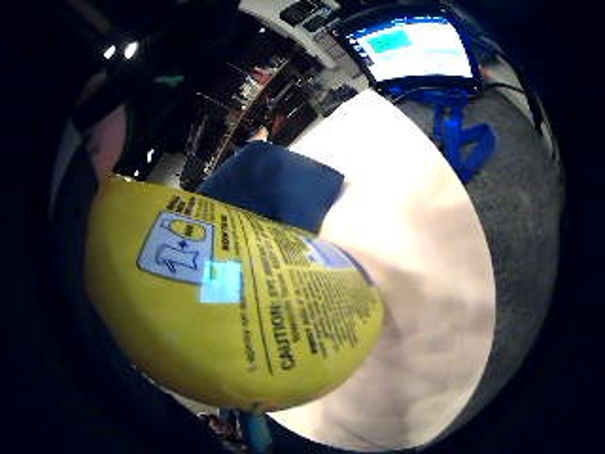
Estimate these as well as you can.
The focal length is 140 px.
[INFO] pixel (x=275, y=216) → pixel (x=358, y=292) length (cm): 11.8
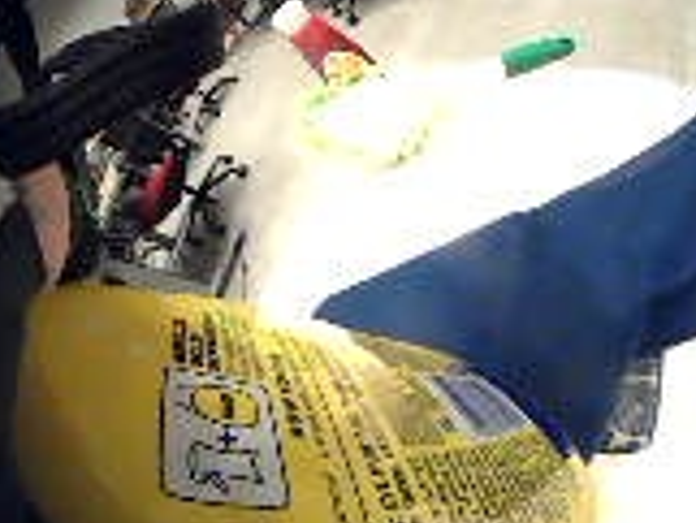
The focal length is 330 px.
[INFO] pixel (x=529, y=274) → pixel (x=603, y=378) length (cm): 6.0
